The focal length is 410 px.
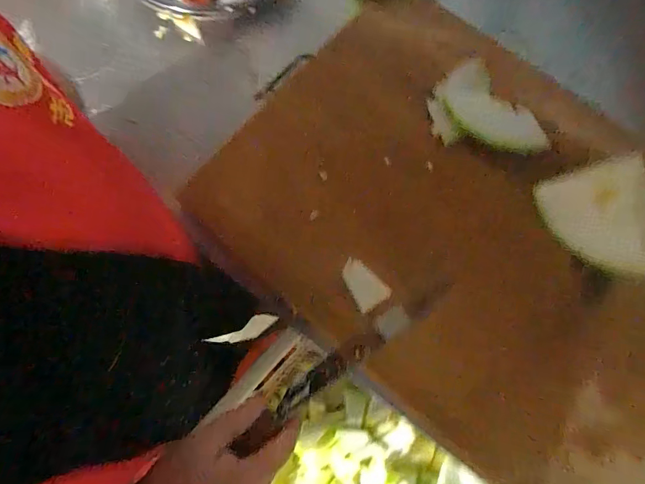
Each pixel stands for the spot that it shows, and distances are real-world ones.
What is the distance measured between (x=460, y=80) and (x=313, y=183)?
0.228m

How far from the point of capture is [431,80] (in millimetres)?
506

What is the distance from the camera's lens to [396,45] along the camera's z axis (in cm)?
52.1

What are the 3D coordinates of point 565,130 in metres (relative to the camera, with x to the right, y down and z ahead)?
(0.298, -0.137, 0.480)

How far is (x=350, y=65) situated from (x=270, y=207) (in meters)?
0.217

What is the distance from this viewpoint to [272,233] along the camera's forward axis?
0.493m

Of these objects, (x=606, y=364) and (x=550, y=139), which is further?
(x=550, y=139)

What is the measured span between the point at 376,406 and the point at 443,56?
0.547 metres

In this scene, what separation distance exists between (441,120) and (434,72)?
66 millimetres

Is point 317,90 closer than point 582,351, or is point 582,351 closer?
point 582,351

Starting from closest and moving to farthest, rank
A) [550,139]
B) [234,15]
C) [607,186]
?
[607,186] → [550,139] → [234,15]

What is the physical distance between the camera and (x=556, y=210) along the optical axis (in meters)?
0.427

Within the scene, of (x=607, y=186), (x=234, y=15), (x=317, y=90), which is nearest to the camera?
(x=607, y=186)

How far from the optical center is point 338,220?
49.2 centimetres

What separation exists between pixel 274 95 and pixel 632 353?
0.528m

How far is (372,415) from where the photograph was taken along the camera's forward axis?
0.673 metres

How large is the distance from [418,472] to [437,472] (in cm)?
3.0

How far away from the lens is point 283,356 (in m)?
0.452

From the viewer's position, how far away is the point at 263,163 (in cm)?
51.7

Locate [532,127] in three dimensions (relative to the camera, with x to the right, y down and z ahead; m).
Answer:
(0.258, -0.141, 0.483)

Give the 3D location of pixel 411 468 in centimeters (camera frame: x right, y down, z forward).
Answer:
(14.4, 36.9, 65.3)

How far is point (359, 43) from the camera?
0.535 metres
